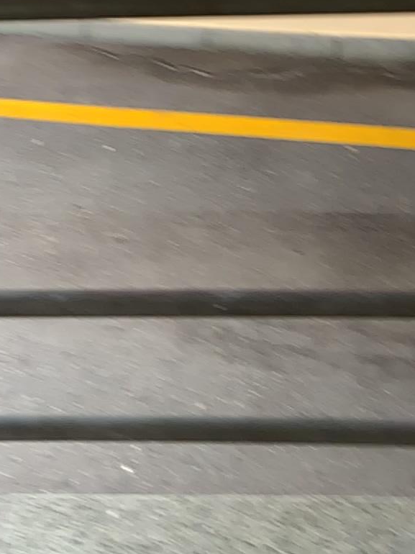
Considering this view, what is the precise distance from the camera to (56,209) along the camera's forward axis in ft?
14.5

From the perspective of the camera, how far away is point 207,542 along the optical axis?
1.90 meters

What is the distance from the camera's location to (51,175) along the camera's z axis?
4.70 m

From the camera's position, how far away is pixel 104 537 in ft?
6.23

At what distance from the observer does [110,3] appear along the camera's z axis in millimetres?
1362

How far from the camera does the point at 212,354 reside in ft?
12.2

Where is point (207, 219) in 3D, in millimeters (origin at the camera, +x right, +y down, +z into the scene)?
(-1, -220, 4357)

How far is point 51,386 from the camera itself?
3515 millimetres

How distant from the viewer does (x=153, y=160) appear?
4825 mm

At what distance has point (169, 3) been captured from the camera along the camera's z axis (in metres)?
1.38
